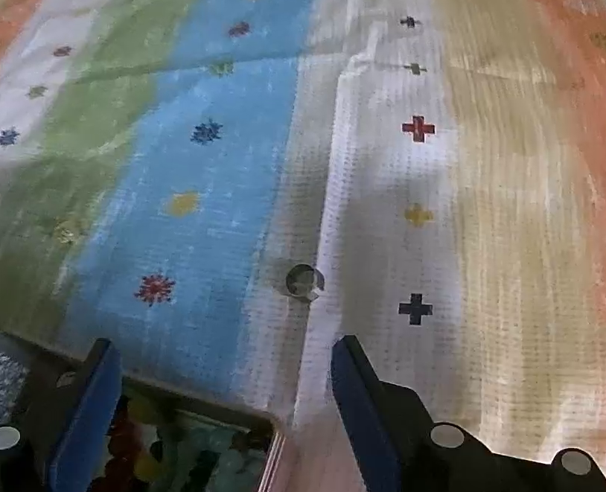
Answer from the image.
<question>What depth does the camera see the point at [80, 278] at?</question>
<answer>255 mm</answer>
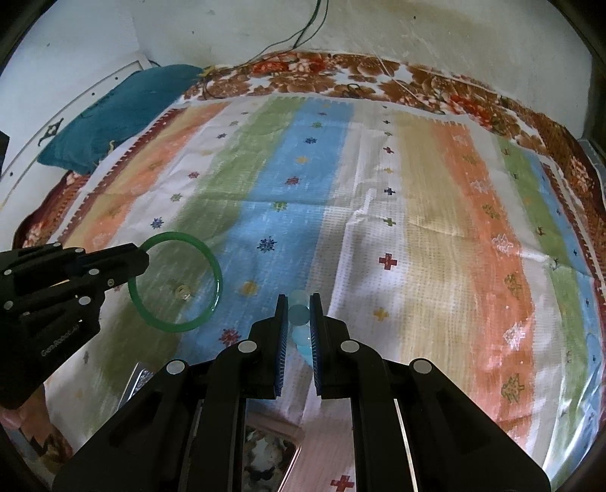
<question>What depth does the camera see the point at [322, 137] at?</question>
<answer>398 mm</answer>
